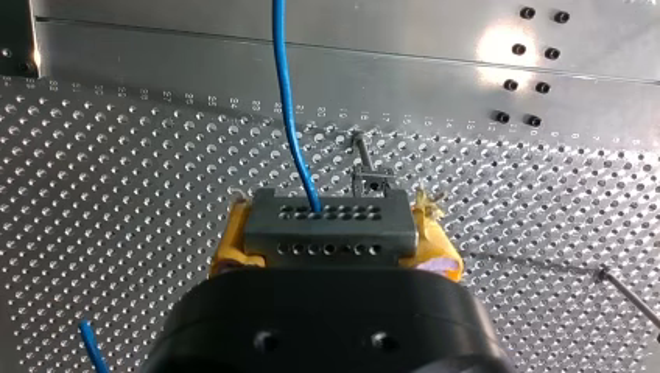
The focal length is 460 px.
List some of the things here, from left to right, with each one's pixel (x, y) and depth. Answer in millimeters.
1. metal rod: [358, 140]; 435 mm
2. metal rod: [642, 305]; 446 mm

